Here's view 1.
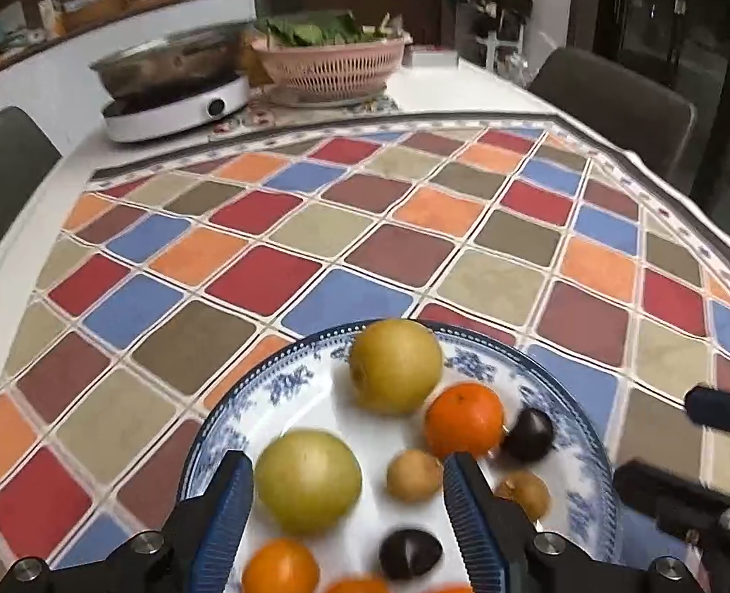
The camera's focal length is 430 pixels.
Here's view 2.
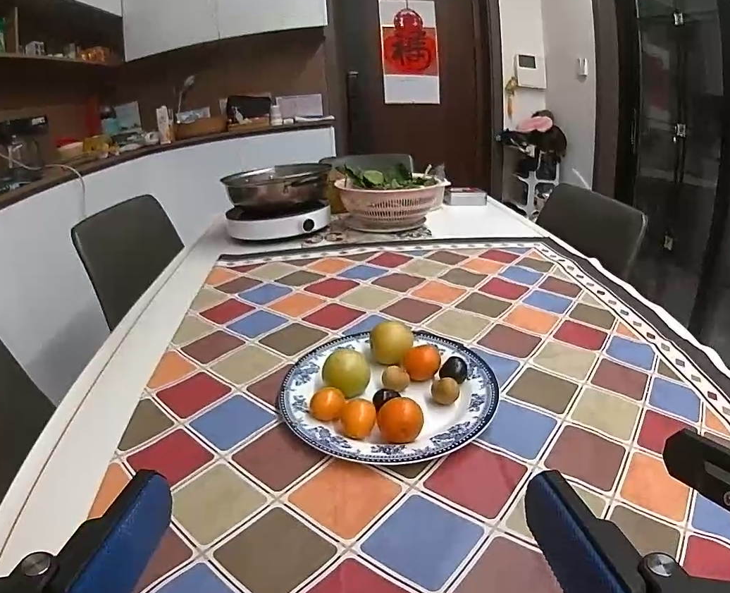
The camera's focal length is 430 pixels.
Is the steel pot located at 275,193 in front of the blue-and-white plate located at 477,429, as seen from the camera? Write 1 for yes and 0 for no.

0

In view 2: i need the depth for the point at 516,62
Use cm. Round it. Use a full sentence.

Measured from the camera, the point at 516,62 is 216 cm away.

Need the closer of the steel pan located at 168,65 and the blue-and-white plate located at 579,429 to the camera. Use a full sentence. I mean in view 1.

Comparing the steel pan located at 168,65 and the blue-and-white plate located at 579,429, the smaller distance from the camera belongs to the blue-and-white plate.

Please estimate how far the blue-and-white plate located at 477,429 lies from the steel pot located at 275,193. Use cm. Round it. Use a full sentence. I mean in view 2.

The actual distance between the blue-and-white plate located at 477,429 and the steel pot located at 275,193 is close to 71 cm.

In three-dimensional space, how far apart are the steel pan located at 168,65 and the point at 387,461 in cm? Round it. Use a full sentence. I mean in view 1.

The estimated distance from the point at 387,461 to the steel pan located at 168,65 is 59 cm.

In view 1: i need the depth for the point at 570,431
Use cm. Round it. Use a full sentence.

Measured from the camera, the point at 570,431 is 21 cm away.

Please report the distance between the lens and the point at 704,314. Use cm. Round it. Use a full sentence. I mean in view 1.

The point at 704,314 appears at a camera distance of 29 cm.

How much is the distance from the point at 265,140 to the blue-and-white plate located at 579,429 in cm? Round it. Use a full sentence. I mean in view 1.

The estimated distance from the blue-and-white plate located at 579,429 to the point at 265,140 is 50 cm.

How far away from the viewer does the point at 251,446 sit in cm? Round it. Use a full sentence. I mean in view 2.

The image puts the point at 251,446 at a depth of 37 cm.

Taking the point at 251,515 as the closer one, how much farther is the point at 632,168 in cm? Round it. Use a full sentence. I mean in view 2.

Along the optical axis, the point at 632,168 is offset behind the point at 251,515 by 145 cm.

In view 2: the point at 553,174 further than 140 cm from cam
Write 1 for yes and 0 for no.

1

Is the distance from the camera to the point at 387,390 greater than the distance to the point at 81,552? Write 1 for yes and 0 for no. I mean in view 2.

1

